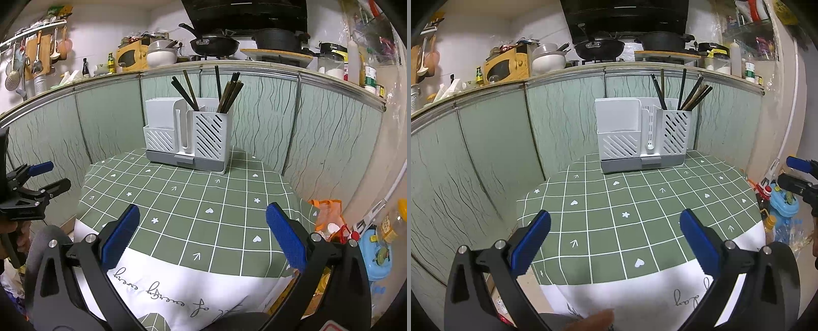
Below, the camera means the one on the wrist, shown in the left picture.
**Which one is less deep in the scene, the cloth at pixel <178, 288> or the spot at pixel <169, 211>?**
The cloth at pixel <178, 288>

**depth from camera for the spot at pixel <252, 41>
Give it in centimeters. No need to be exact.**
Roughly 89 cm

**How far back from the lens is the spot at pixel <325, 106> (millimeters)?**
Roughly 436 mm

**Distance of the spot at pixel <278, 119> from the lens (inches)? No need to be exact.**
Roughly 23 in

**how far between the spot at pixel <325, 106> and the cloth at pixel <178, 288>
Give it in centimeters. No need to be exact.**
Roughly 71 cm

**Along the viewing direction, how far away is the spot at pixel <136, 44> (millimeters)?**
Roughly 913 mm

